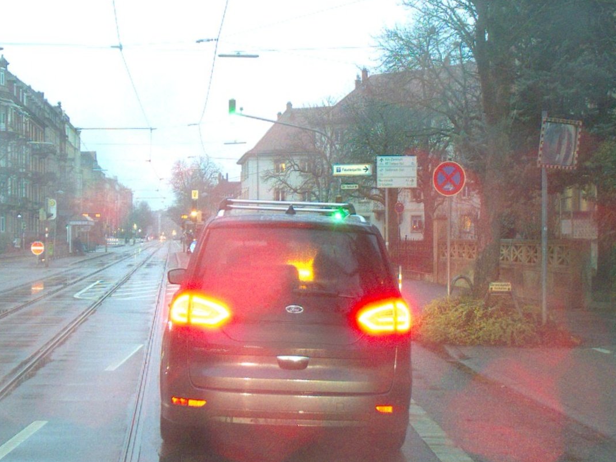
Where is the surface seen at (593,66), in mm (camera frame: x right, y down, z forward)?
(6184, -3403, 20581)

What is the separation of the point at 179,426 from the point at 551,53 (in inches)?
704

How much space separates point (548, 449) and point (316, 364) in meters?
2.36

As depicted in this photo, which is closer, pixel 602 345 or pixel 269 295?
pixel 269 295

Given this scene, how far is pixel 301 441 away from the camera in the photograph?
6005 millimetres

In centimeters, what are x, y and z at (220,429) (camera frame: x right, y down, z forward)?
(-57, 124, 607)

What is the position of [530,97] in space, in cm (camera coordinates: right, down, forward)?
(460, -263, 1956)

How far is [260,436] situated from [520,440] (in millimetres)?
2676

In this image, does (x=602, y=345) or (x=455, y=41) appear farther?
(x=455, y=41)

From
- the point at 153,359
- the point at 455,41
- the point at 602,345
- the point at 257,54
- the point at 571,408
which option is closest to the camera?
the point at 153,359

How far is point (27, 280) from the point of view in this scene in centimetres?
4556

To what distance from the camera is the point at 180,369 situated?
6.09 metres

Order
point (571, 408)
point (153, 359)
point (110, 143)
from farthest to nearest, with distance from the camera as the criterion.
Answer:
point (110, 143) > point (571, 408) > point (153, 359)

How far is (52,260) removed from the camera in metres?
46.1

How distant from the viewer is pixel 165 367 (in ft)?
19.9

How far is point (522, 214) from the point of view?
88.2 feet

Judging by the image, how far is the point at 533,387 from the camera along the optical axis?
10.5 meters

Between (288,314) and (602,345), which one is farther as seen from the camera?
(602,345)

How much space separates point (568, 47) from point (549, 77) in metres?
0.69

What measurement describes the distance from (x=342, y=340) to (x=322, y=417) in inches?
19.7

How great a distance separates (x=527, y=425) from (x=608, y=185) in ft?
33.4

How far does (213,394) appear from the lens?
6095 millimetres

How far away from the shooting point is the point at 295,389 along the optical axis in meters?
6.06
